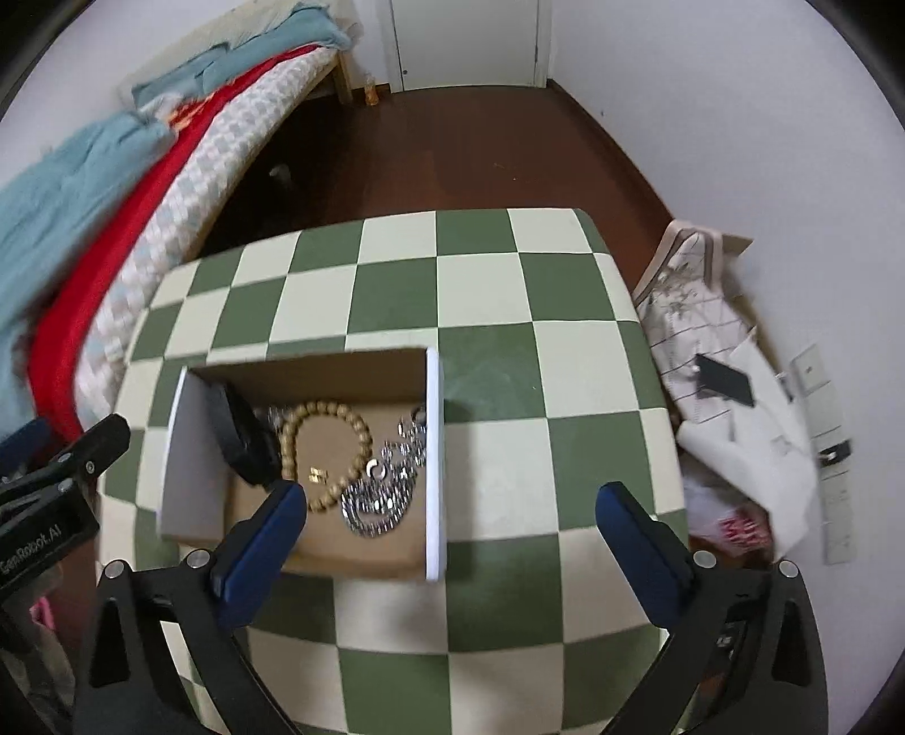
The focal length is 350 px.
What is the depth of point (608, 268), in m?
0.288
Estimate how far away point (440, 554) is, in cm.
15.1
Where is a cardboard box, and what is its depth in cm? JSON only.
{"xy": [202, 498], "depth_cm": 19.0}
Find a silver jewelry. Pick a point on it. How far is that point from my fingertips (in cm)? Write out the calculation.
Where the fingertips would meet: pixel (453, 480), depth ≈ 12.9 cm
Silver jewelry: pixel (384, 488), depth ≈ 21.9 cm
Forward = object depth − fingertip depth = 21.9 − 12.9 = 9.0 cm
Right of the fingertips ≈ -4.4 cm
Down from the fingertips ≈ 3.2 cm
Straight-line distance = √(forward² + right² + down²) = √(9.0² + (-4.4)² + 3.2²) = 10.5 cm
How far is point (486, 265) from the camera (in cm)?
29.4
